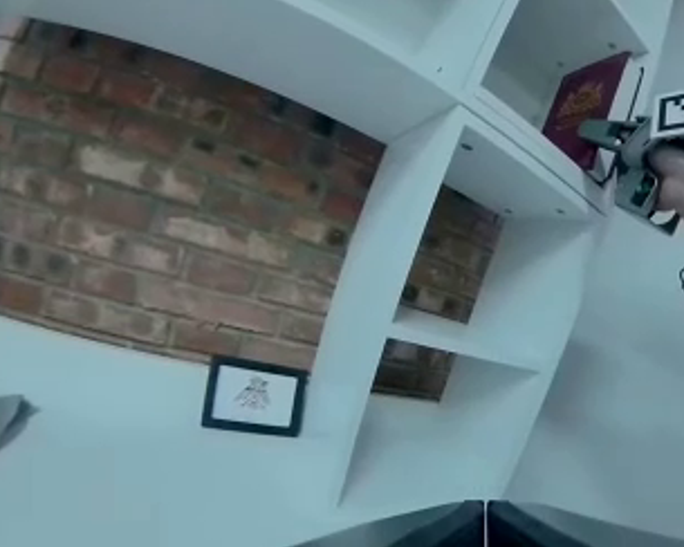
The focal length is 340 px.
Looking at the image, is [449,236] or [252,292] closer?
[252,292]

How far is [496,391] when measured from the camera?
0.499 m

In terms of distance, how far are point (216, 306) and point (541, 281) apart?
1.809 feet

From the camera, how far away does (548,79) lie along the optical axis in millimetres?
600

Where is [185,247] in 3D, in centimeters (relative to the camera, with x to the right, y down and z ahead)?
(-26.1, -4.7, 59.9)

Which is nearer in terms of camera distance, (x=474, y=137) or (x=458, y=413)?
(x=474, y=137)

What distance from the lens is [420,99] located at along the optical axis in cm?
37.8

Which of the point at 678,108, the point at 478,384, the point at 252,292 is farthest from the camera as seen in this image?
the point at 252,292

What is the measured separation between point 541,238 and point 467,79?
0.310 m

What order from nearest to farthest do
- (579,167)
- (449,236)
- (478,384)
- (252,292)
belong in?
1. (579,167)
2. (478,384)
3. (252,292)
4. (449,236)

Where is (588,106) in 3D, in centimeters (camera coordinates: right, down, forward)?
(34.7, -28.1, 41.6)

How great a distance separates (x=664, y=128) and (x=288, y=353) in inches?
26.22

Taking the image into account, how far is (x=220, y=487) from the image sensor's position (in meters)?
0.393

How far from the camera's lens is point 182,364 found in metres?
0.543

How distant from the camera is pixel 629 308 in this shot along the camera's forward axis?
1.926 ft

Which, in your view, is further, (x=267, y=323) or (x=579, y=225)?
(x=267, y=323)

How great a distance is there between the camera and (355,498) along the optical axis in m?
0.402

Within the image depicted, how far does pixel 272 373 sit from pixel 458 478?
360 mm

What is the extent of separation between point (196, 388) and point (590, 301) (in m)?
0.876

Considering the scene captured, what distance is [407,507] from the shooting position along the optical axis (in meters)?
0.398

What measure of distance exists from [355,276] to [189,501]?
348mm

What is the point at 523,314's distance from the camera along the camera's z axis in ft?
1.639

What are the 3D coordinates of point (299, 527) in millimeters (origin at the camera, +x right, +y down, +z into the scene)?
(-71, 287, 346)
